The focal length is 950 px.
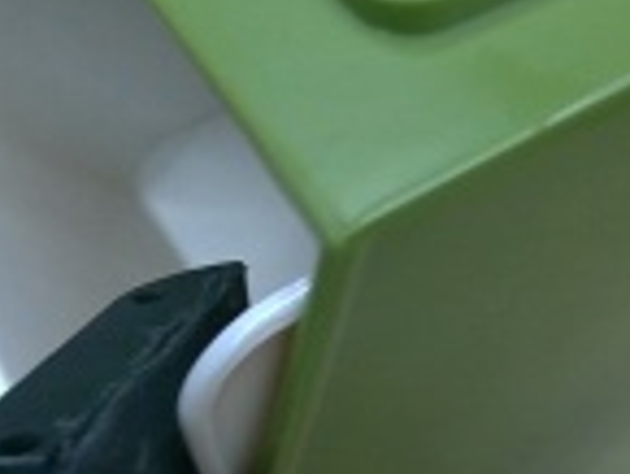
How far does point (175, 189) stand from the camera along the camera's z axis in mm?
227

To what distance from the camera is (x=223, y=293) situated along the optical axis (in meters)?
0.096

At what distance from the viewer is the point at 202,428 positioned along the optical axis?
0.284ft

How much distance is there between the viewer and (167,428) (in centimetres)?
8.4

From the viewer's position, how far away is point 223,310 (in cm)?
9.5

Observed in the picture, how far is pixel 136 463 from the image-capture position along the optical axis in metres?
0.080

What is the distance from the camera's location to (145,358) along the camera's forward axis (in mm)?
84
